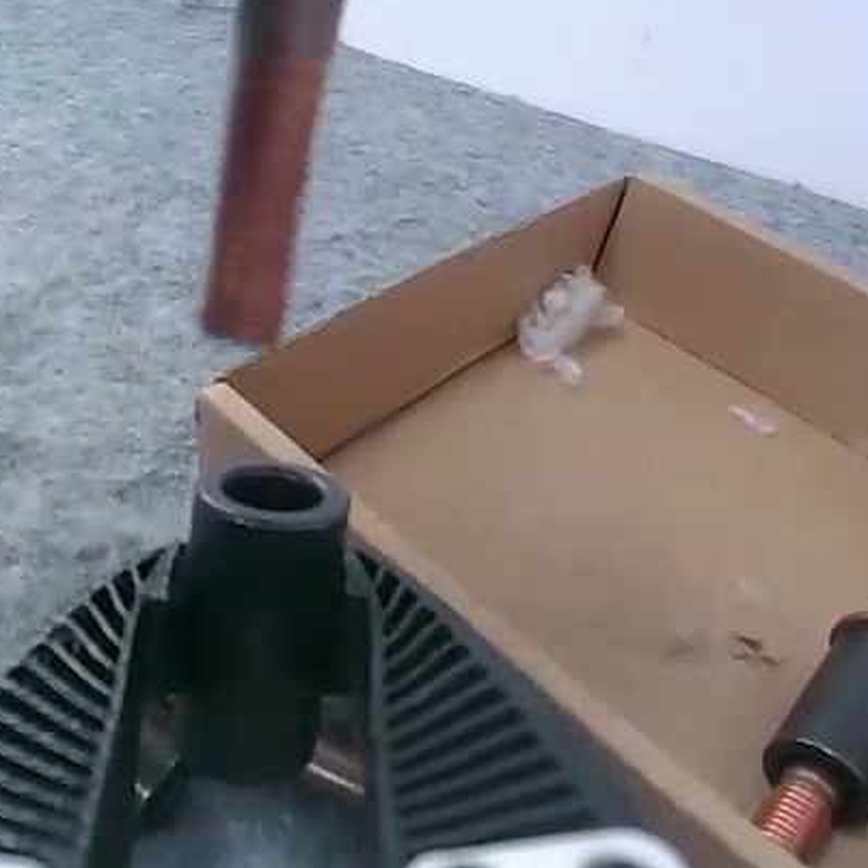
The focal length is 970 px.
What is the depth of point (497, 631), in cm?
13.2
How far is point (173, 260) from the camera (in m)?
0.28
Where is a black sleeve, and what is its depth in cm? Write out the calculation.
Pixel: (258, 588)
Edge pixels: (260, 463), (260, 782)
Apparent span = 782 - 463 = 319 px
Physical span ≈ 3.9 cm
Depth = focal length · physical span / apparent span = 970 · 3.9 / 319 = 11.9 cm
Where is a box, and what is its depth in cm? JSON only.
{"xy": [620, 478], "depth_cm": 22.7}
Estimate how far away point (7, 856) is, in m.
0.08
